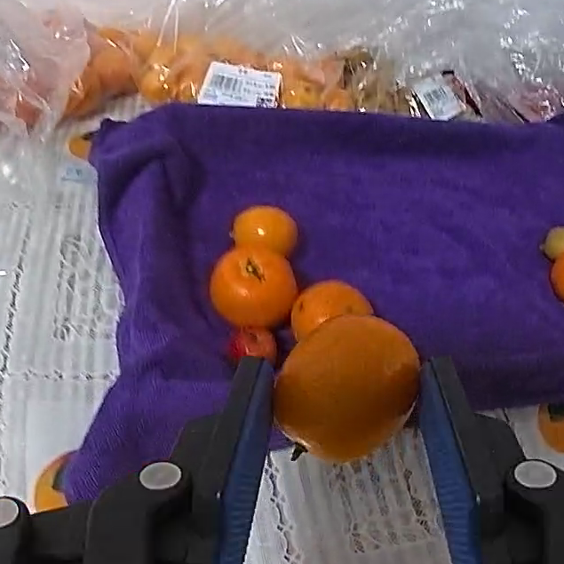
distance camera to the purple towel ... 0.365 meters
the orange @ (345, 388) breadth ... 0.031 meters
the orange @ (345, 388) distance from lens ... 0.116 meters
